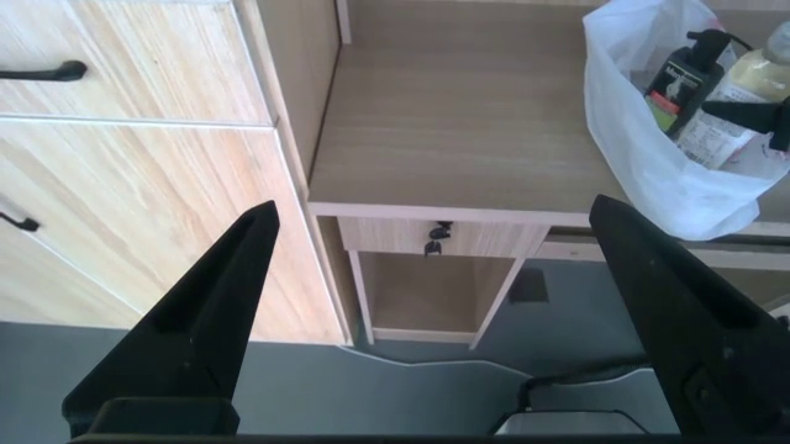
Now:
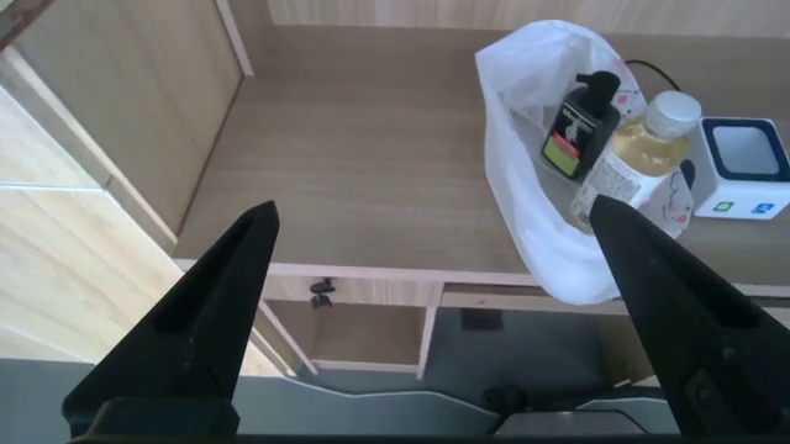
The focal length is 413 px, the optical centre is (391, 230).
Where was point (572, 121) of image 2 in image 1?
[675, 78]
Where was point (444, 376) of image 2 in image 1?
[497, 347]
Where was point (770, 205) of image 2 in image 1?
out of view
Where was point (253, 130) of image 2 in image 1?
[361, 91]
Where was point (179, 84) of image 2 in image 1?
[312, 41]
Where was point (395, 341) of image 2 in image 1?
[455, 308]
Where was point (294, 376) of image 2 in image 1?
[351, 346]
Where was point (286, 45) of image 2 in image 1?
[376, 16]
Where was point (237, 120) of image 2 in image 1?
[344, 82]
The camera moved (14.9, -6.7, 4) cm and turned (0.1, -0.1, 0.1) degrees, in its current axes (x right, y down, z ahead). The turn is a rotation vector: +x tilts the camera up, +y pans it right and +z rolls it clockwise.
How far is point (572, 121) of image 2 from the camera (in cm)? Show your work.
Same point in image 1: (675, 78)
Lens distortion: small
Corrected for the turn = (675, 78) rotated by (-0.1, 0.1, -0.1) degrees = (676, 78)
Parallax in x = 676 - 572 = 104 px
Pixels from centre = 676 - 391 = 285 px
Depth = (focal length × move right - pixels from centre × move ahead) / parallax = (413 × 14.9 - 285 × 4) / 104 = (6153.7 - 1140) / 104 = 5013.7 / 104 = 48.2 cm
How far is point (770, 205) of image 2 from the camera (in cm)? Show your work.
Same point in image 1: out of view, so can't triangulate
Estimated depth ≈ 47.9 cm
